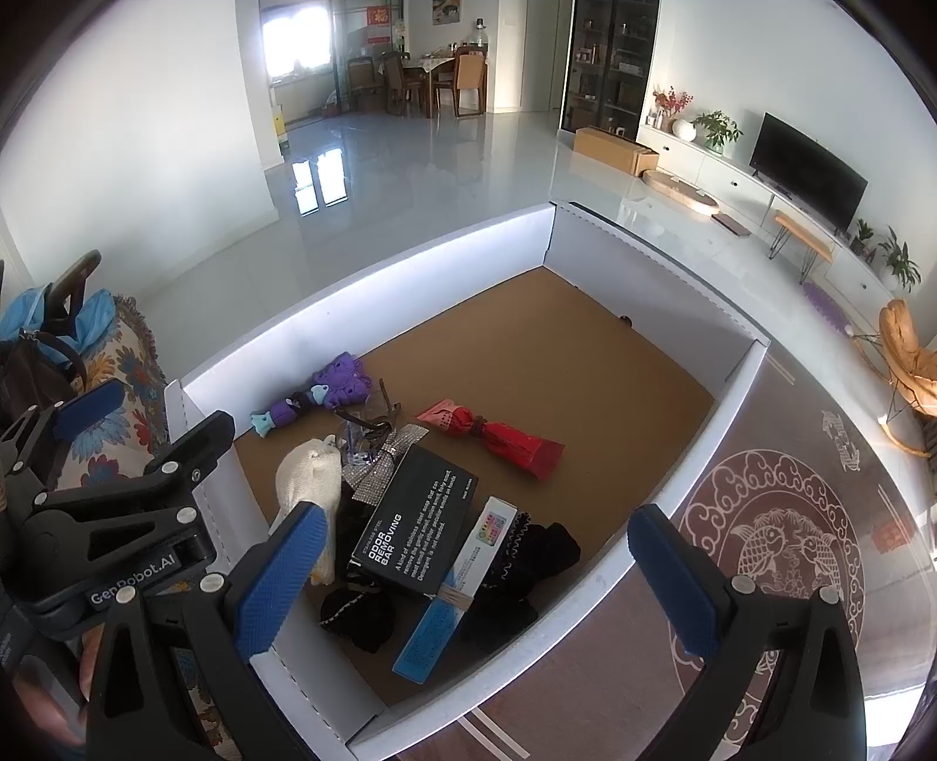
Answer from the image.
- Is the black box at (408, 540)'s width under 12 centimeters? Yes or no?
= yes
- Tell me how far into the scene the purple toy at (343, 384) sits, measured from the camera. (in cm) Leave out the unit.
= 32.9
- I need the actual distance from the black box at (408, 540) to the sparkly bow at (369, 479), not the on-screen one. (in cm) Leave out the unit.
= 5.4
